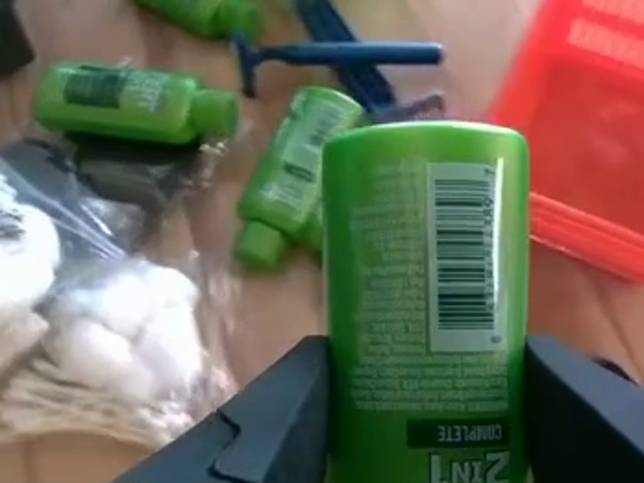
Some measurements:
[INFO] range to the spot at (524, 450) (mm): 91
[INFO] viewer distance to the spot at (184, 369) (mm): 258
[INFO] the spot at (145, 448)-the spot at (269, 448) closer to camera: spot at (269, 448)
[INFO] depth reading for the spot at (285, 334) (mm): 279
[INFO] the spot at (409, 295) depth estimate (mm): 91
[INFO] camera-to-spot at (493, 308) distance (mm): 91
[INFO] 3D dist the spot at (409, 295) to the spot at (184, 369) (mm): 188
